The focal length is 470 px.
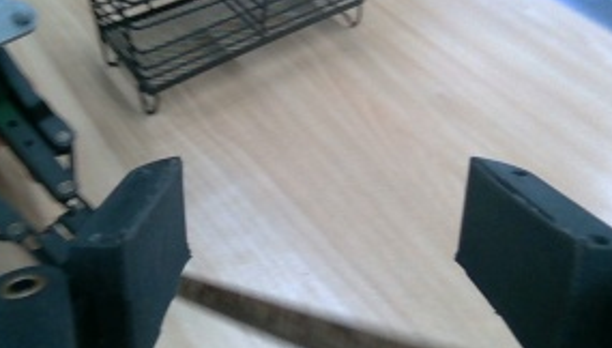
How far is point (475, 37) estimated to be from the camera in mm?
427

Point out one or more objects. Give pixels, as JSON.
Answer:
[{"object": "chopstick", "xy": [333, 342]}]

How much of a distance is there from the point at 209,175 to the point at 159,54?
0.408ft

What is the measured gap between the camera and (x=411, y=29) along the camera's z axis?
424 millimetres

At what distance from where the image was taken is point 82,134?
31.6cm

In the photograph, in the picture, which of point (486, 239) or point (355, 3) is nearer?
point (486, 239)

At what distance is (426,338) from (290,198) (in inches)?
4.47

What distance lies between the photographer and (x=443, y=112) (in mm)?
364

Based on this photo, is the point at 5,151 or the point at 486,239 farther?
the point at 5,151

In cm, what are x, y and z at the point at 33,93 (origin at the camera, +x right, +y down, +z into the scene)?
(-12.0, -3.6, 19.8)

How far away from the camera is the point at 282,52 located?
38.8cm

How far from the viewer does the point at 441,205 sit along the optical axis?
31.2cm

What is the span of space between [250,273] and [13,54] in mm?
264

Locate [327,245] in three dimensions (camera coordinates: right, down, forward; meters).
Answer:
(0.013, 0.043, 0.285)

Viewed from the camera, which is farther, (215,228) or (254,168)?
(254,168)

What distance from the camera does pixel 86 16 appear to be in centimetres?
39.1

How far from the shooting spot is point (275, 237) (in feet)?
0.934

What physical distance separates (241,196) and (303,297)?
7.7 cm
